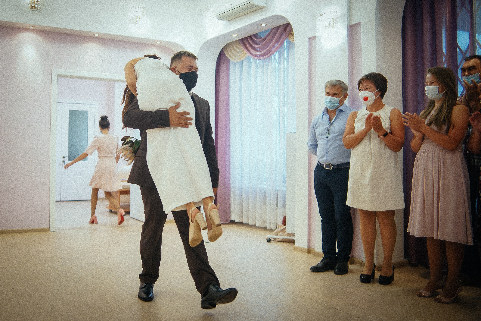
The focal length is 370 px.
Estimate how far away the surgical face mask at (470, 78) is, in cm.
300.0
